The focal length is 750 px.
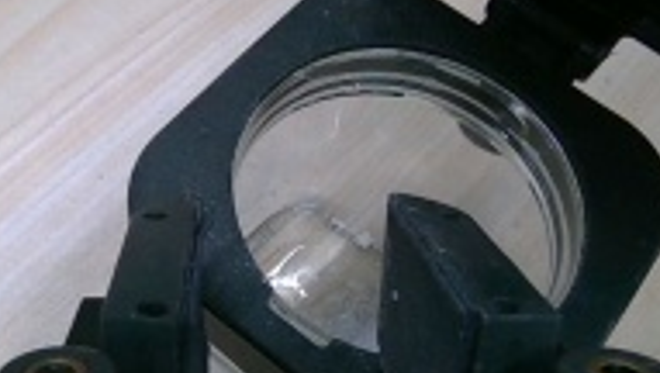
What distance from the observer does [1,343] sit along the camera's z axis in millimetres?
177

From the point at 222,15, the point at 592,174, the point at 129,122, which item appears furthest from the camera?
the point at 222,15

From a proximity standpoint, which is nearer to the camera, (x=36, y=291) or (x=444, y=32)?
(x=444, y=32)

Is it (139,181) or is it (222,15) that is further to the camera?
(222,15)

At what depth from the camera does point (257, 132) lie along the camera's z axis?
12.0cm

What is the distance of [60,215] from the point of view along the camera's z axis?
0.197 metres

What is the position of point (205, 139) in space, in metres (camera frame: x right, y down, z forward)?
(-0.018, -0.007, 0.108)

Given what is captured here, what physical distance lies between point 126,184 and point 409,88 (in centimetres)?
10.6

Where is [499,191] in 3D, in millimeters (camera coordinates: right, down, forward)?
(28, 1, 132)

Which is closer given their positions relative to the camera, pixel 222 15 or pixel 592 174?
pixel 592 174

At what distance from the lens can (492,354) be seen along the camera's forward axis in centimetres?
7.5

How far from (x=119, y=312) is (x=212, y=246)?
26mm

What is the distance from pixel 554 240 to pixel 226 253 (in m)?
0.056

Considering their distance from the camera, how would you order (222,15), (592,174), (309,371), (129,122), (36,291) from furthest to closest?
(222,15)
(129,122)
(36,291)
(592,174)
(309,371)

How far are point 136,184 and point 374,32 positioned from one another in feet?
0.157

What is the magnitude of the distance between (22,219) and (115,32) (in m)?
0.069

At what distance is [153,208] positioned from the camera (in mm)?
94

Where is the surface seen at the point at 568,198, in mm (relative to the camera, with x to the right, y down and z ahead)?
(38, 2, 127)

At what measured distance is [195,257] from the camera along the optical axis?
0.288 feet

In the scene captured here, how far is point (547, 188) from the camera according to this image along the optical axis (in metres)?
0.126

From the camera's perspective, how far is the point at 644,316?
0.703 ft

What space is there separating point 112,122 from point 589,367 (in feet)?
0.558

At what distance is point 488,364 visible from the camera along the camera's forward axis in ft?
0.247
